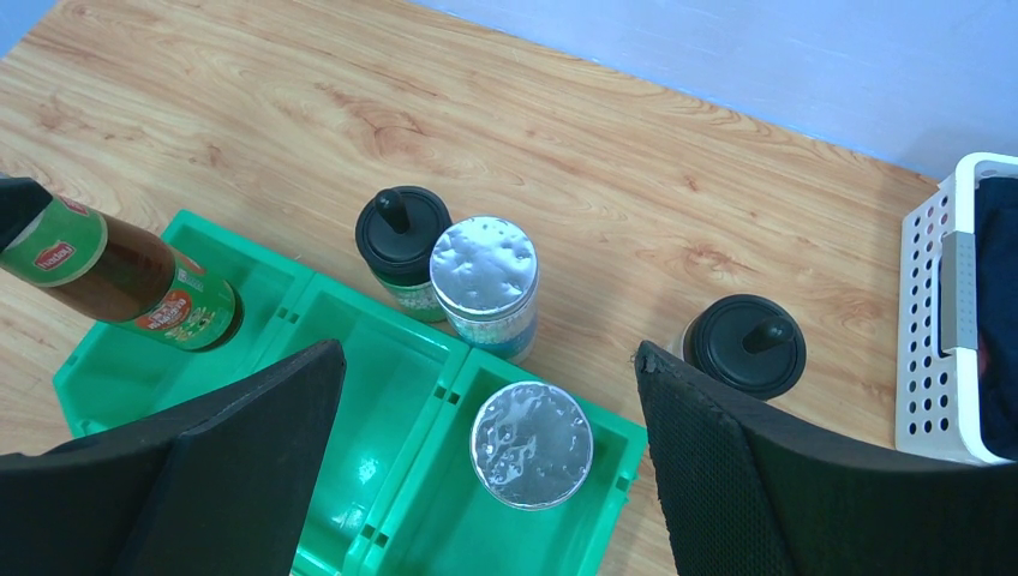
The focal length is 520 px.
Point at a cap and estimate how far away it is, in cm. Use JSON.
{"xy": [743, 347], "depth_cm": 28.8}
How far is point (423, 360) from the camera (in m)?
0.404
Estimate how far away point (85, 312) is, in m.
0.253
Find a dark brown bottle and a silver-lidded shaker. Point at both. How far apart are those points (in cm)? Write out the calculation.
Dark brown bottle: pixel (83, 255), depth ≈ 22.6 cm
Silver-lidded shaker: pixel (532, 437), depth ≈ 23.8 cm
Offset across the image ≈ 21.6 cm
Depth offset = 23.8 - 22.6 = 1.2 cm
Total distance = √(offset across the image² + depth offset²) = √(21.6² + 1.2²) = 21.6 cm
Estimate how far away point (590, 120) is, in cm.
47.5
